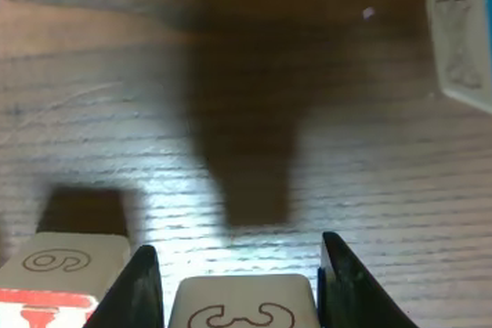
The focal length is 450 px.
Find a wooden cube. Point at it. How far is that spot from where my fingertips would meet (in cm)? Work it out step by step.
Where the fingertips would meet: pixel (225, 282), depth ~ 9.5 cm
Wooden cube: pixel (242, 320), depth ~ 8.5 cm
Forward = object depth - fingertip depth = 8.5 - 9.5 = -1.0 cm
Right of the fingertips ~ 0.3 cm
Down from the fingertips ~ 0.4 cm
Distance = sqrt(forward**2 + right**2 + down**2) = sqrt((-1.0)**2 + 0.3**2 + 0.4**2) = 1.1 cm
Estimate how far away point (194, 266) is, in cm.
13.6
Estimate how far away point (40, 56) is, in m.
0.126
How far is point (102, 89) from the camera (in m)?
0.127
